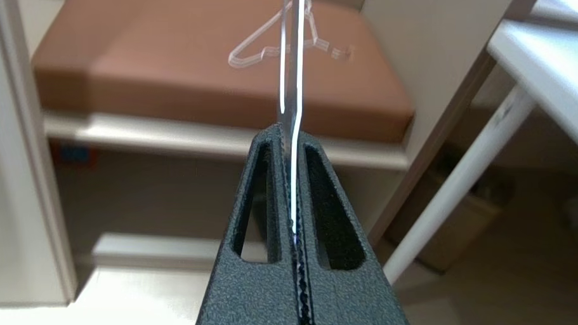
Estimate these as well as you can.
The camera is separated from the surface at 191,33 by 80 cm.
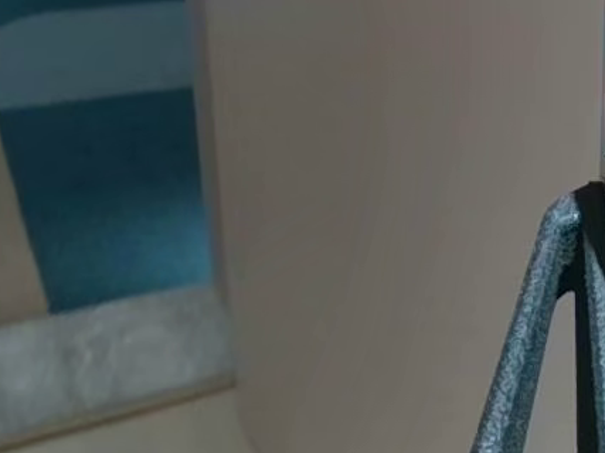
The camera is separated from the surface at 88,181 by 178 cm.
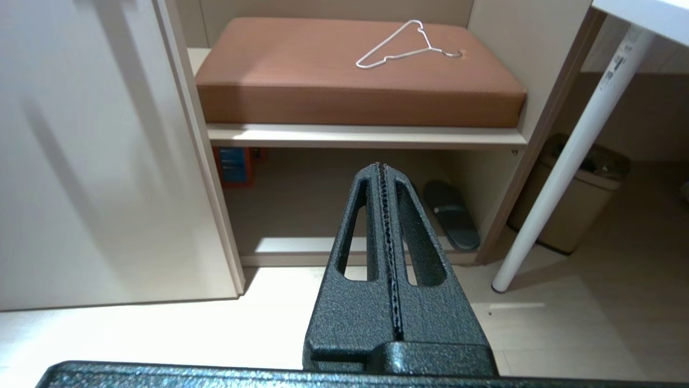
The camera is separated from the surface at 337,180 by 118 cm.
